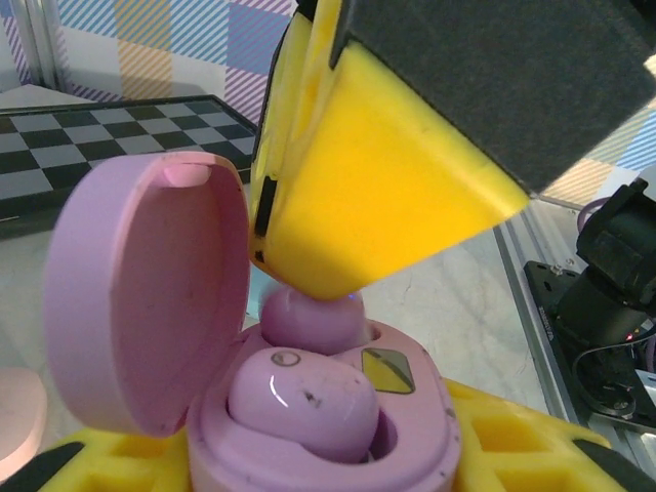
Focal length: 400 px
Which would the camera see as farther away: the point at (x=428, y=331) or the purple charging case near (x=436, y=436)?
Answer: The point at (x=428, y=331).
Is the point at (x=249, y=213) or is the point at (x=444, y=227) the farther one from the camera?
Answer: The point at (x=249, y=213).
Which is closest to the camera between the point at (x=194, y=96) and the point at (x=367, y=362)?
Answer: The point at (x=367, y=362).
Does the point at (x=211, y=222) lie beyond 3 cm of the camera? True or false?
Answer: True.
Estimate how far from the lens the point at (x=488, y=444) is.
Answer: 6.8 cm.
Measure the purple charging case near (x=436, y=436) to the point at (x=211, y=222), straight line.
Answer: 5.7 cm.
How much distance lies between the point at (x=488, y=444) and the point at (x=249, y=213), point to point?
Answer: 6.9 cm.
